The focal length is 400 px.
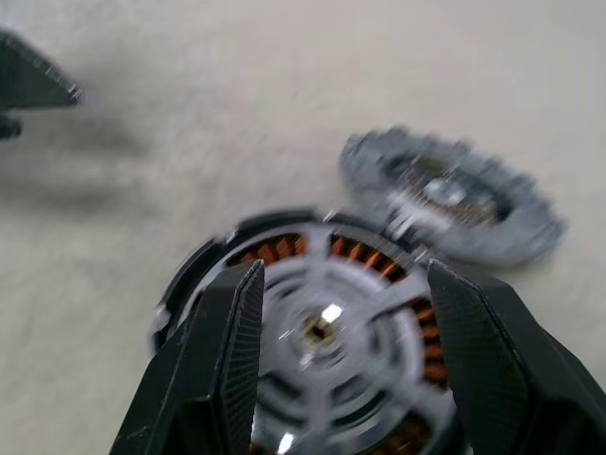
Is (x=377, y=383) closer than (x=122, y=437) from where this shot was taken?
No

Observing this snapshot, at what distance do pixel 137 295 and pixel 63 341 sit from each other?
0.03 m

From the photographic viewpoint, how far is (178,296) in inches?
4.75

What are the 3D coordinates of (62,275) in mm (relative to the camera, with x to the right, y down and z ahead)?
(-86, 17, 140)

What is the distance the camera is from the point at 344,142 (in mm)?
192

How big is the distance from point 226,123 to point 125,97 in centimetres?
5.7

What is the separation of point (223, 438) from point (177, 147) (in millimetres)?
150

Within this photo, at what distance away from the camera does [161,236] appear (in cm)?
15.3

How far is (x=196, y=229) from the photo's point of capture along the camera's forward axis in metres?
0.15

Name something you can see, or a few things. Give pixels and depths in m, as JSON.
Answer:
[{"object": "silver spoked rotor", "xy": [324, 335], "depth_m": 0.117}]

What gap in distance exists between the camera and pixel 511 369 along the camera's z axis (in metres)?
0.06

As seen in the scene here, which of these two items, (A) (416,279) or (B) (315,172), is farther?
(B) (315,172)

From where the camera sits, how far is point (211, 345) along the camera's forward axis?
2.60 inches

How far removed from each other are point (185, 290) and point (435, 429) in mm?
80

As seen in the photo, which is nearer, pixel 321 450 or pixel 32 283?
pixel 321 450

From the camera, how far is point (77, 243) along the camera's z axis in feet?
0.49

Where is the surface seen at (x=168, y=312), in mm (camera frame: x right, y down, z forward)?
(-40, 26, 119)

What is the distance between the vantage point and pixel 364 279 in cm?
12.6
